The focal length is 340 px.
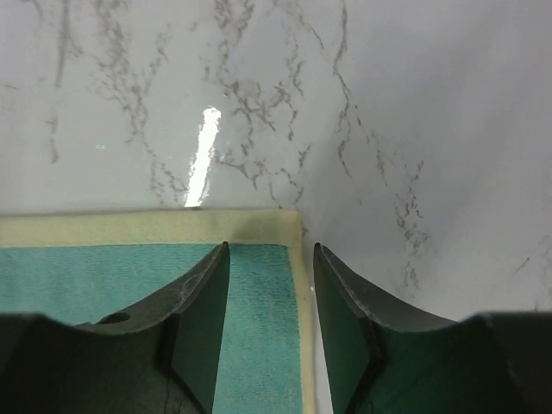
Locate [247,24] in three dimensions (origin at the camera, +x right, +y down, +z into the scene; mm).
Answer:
(-11, -72, 131)

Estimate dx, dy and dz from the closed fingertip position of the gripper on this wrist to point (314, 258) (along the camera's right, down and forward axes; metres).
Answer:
(0.020, 0.002, 0.002)

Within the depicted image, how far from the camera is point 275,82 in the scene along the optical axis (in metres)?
0.135

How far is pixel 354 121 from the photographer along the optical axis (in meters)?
0.134

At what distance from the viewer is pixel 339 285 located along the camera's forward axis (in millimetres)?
98

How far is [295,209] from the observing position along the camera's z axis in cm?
14.9

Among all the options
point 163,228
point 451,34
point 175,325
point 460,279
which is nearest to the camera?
point 175,325

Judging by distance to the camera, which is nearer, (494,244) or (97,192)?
(494,244)

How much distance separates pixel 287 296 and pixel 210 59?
0.111 meters

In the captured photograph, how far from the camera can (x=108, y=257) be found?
17.5 centimetres

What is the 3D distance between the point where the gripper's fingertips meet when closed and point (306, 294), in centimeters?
2.9

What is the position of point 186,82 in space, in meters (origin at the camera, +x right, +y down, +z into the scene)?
(-0.037, -0.053, 0.142)

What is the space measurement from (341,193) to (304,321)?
0.218ft

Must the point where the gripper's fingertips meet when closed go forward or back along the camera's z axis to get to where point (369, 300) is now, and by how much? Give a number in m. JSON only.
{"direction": "back", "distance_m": 0.062}

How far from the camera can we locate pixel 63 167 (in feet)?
0.540

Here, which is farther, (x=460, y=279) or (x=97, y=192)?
(x=97, y=192)

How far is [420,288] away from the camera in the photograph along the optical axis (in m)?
0.149

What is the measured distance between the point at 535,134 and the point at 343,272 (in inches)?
3.52

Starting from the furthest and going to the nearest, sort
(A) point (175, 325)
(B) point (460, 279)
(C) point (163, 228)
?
(C) point (163, 228), (B) point (460, 279), (A) point (175, 325)

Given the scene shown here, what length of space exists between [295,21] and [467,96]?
71 millimetres

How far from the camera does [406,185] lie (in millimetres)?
137

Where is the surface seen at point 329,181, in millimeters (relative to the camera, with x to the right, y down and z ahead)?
(23, -11, 143)

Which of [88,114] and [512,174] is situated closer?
[512,174]

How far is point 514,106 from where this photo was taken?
4.81 inches

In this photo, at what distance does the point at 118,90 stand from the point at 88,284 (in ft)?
0.344

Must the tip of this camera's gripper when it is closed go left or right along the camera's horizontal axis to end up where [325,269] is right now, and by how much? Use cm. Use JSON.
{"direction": "right", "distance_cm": 2.0}

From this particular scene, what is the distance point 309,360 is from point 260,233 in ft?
0.235
